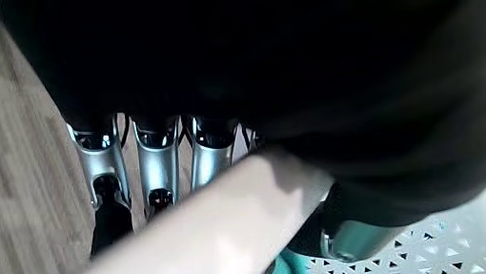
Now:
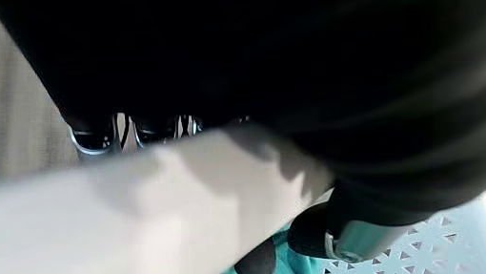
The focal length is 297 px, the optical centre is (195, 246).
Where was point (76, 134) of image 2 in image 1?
on the gripper
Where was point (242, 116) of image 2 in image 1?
on the gripper
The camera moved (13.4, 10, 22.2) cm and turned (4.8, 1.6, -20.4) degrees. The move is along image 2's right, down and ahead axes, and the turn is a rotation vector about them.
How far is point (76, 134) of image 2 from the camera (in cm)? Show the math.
In image 1: it moves with the camera, so can't triangulate
Depth ≈ 8.2 cm
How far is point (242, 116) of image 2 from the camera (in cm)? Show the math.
In image 1: it moves with the camera, so can't triangulate
Depth ≈ 6.3 cm
